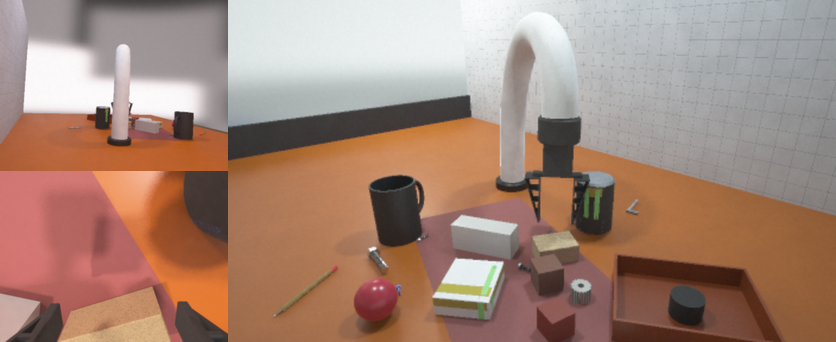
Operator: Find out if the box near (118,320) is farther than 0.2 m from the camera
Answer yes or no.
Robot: No.
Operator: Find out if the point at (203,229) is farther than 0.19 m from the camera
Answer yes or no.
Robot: No.
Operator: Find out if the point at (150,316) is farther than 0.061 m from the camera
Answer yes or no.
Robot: Yes.
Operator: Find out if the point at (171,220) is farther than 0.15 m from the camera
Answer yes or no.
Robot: No.
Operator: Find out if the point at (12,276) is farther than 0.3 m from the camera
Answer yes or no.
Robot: No.
